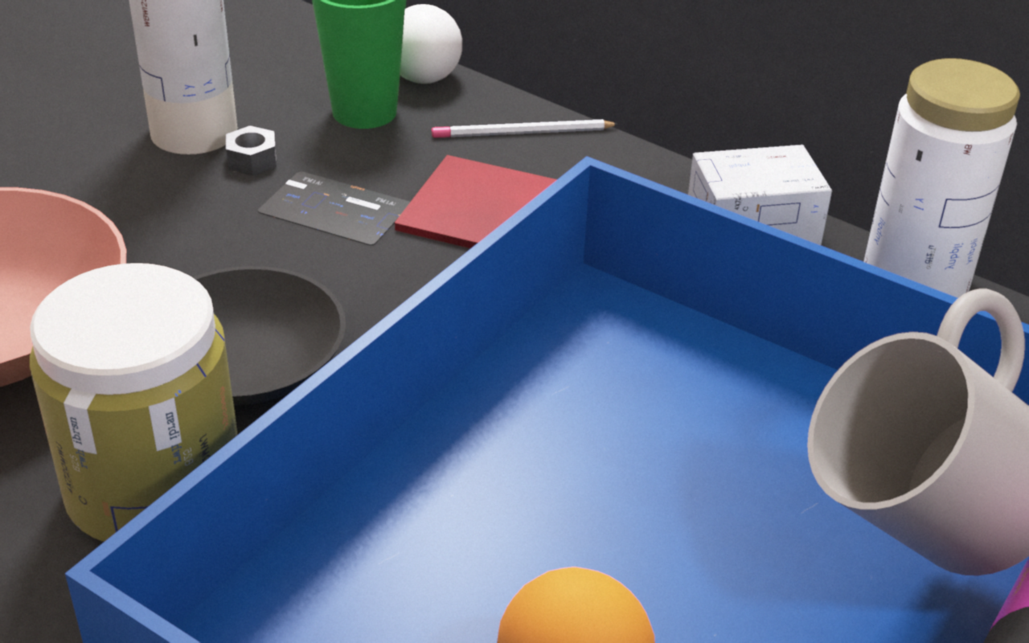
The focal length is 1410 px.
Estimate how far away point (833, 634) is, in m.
0.655
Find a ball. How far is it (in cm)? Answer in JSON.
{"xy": [429, 44], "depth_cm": 101.4}
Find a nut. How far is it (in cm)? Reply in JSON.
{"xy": [251, 150], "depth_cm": 94.2}
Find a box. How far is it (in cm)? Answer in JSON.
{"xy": [765, 187], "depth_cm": 86.2}
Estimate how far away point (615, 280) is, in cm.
86.3
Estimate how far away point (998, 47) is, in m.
1.013
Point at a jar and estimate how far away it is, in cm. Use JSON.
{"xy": [943, 173], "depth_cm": 78.8}
